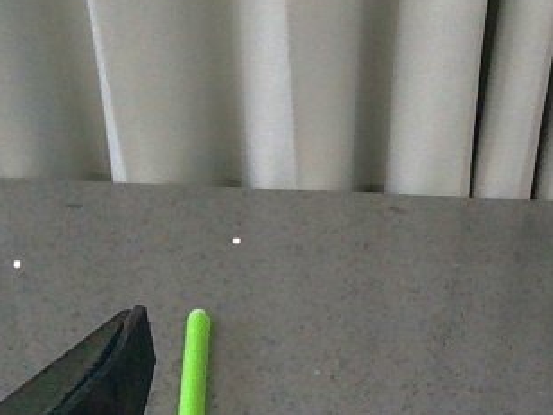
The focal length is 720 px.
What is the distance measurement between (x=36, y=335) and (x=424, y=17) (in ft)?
1.220

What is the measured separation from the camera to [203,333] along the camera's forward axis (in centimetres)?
49.5

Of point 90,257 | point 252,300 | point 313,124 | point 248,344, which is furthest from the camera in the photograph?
point 313,124

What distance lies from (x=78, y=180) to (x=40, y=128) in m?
0.059

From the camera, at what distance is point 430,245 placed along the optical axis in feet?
1.931

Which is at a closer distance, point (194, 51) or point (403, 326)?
point (403, 326)

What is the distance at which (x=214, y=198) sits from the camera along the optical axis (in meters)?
0.659

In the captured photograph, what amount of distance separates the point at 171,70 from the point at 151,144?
71 millimetres

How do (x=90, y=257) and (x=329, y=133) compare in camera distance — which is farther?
(x=329, y=133)

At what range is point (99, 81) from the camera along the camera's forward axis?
624 mm

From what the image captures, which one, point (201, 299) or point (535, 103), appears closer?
point (201, 299)

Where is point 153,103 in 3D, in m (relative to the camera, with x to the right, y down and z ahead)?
(-0.105, -0.091, 0.640)

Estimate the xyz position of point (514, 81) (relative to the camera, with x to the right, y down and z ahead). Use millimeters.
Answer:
(200, -106, 582)

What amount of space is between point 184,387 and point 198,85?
0.971 ft

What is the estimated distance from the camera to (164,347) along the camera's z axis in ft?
1.633

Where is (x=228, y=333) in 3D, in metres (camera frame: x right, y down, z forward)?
(-0.032, 0.087, 0.509)

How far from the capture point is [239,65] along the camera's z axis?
635 millimetres

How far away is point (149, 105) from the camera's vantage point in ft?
2.098

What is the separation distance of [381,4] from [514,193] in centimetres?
21.3

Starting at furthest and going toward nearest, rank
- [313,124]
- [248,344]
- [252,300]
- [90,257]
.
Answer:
[313,124] → [90,257] → [252,300] → [248,344]

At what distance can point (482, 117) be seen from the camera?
61.9 centimetres

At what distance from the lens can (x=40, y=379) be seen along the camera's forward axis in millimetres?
86

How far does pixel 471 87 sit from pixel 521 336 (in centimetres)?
22.0
